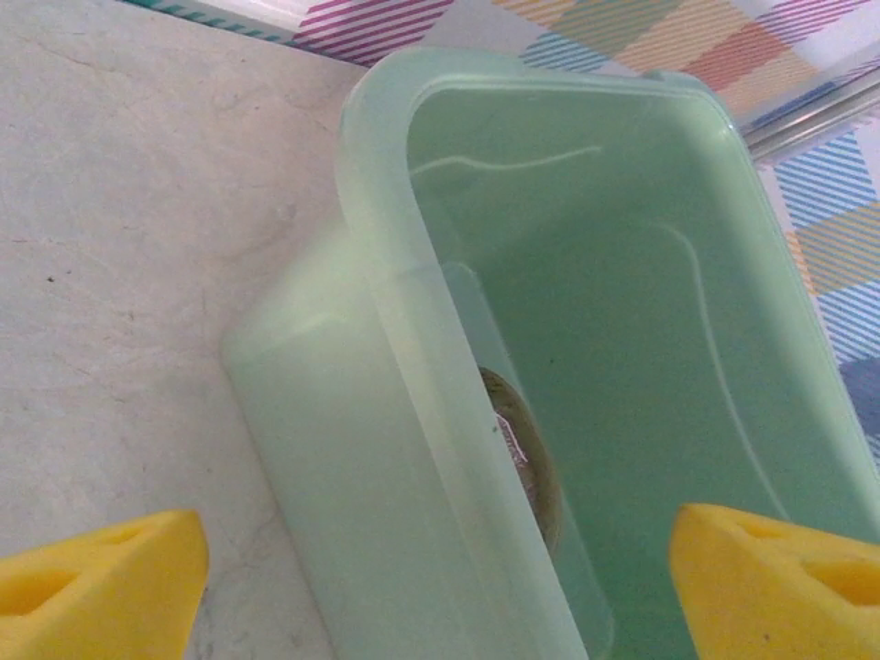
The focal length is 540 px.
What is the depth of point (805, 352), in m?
0.28
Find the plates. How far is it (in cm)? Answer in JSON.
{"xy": [523, 447], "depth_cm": 34.1}
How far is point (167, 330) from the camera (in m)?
0.27
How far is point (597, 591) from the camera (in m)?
0.40
